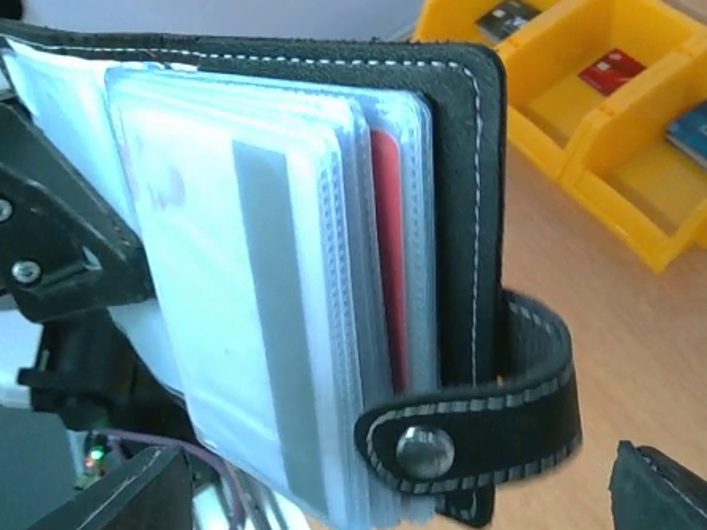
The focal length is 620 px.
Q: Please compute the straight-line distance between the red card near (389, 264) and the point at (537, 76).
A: 55.7 centimeters.
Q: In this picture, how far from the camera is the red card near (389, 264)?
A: 10.8 centimeters.
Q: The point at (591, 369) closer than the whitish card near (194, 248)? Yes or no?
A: No.
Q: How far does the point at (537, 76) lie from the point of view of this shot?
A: 60.2 centimeters.
